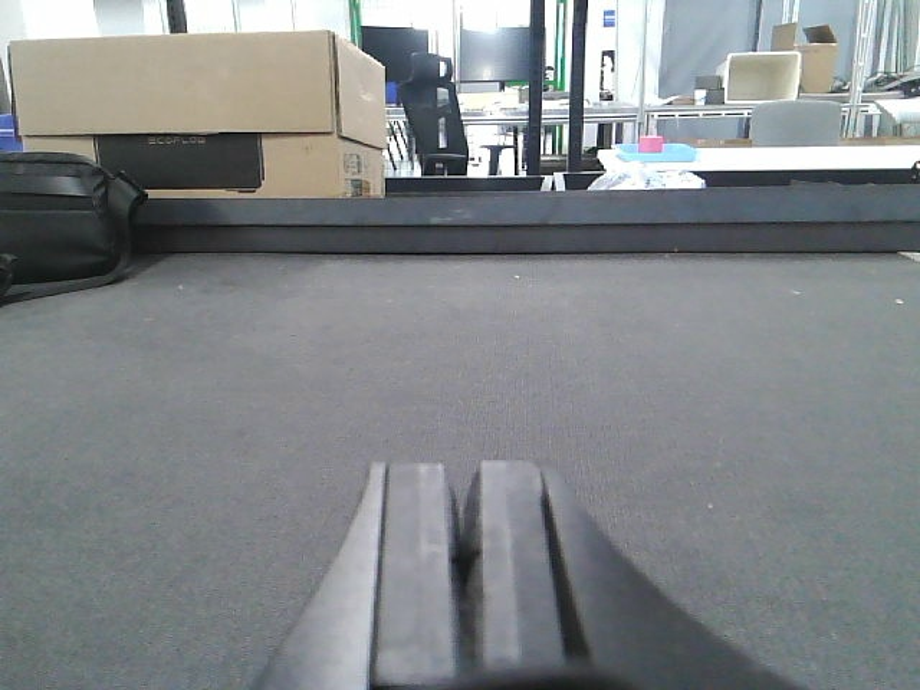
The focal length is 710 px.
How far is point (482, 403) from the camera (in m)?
0.525
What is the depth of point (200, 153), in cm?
97.6
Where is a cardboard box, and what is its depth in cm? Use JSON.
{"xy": [199, 114], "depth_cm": 96.1}
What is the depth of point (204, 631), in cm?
31.8
